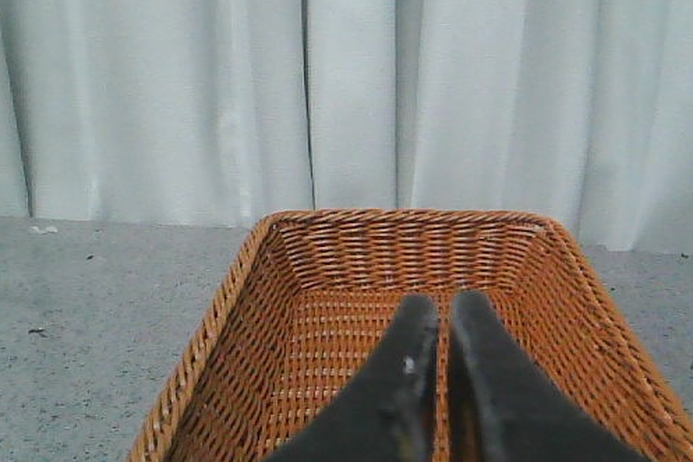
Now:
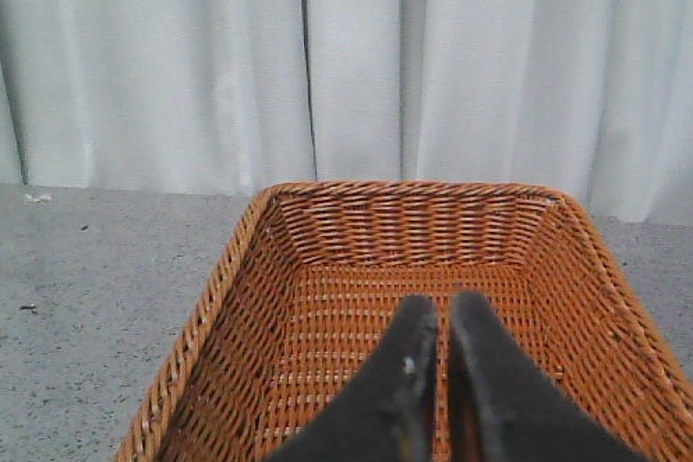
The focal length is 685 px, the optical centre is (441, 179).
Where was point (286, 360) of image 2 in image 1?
[286, 377]
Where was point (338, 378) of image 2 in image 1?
[336, 393]
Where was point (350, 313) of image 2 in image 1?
[348, 333]
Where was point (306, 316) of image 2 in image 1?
[304, 336]
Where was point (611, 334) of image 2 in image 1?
[596, 347]
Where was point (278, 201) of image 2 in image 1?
[278, 228]
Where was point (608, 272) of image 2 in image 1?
[593, 291]
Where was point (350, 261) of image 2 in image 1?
[347, 286]
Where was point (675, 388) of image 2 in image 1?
[655, 393]
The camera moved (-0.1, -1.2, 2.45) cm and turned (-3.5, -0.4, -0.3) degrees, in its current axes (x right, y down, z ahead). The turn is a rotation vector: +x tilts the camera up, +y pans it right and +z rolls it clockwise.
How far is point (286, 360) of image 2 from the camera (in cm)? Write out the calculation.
Same point in image 1: (286, 377)
Lens distortion: small
Without the rotation = (286, 377) rotated by (3.5, 0.4, 0.3) degrees = (292, 331)
Disparity in y = 331 − 360 = -29 px
Pixels from centre = 331 − 179 = 152 px
Depth = (focal length × move down − pixels from centre × move ahead) ÷ disparity = (685 × (-1.2) − 152 × 2.45) ÷ (-29) = (-822 − 372.4) ÷ (-29) = -1194.4 ÷ (-29) = 41.2 cm
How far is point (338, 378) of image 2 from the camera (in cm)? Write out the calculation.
Same point in image 1: (336, 393)
Lens distortion: small
Without the rotation = (336, 393) rotated by (3.5, 0.4, 0.3) degrees = (342, 347)
Disparity in y = 347 − 378 = -31 px
Pixels from centre = 347 − 179 = 168 px
Depth = (focal length × move down − pixels from centre × move ahead) ÷ disparity = (685 × (-1.2) − 168 × 2.45) ÷ (-31) = (-822 − 411.6) ÷ (-31) = -1233.6 ÷ (-31) = 39.8 cm
